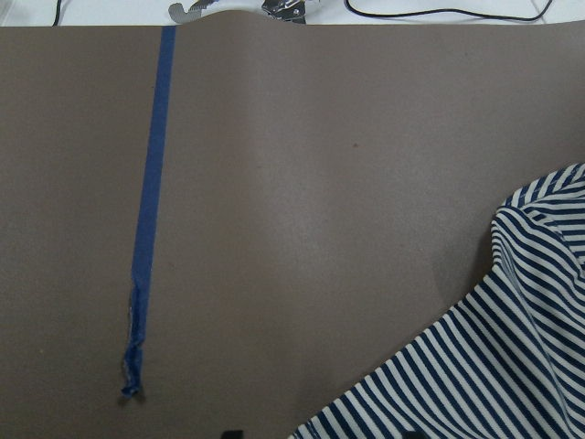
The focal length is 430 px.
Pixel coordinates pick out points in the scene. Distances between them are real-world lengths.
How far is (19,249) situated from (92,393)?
88 mm

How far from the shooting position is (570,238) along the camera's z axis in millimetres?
233

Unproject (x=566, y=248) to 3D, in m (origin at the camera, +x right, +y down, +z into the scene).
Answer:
(0.142, 0.014, 0.220)

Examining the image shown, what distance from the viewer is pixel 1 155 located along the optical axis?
0.249 metres

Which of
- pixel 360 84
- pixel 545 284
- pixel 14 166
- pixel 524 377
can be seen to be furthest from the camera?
pixel 360 84

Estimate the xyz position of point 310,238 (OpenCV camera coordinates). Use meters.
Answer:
(0.009, 0.009, 0.230)

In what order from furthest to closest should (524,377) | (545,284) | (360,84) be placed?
(360,84) → (545,284) → (524,377)

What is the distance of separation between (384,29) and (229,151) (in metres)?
0.161

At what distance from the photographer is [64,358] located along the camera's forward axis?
7.63 inches

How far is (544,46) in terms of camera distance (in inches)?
12.55

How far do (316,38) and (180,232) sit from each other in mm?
180

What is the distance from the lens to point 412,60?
0.304 meters

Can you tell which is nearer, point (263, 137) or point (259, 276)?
point (259, 276)

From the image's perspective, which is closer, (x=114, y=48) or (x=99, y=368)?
(x=99, y=368)

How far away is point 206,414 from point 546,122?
0.890 feet

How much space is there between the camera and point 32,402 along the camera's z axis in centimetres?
18.4

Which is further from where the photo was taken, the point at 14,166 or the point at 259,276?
the point at 14,166

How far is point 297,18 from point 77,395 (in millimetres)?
412

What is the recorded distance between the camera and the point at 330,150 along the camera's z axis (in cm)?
26.0

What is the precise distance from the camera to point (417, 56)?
0.307 m

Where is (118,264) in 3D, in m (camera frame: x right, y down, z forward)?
(-0.089, 0.022, 0.218)

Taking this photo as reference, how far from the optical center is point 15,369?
0.626ft

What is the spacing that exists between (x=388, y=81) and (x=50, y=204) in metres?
0.225
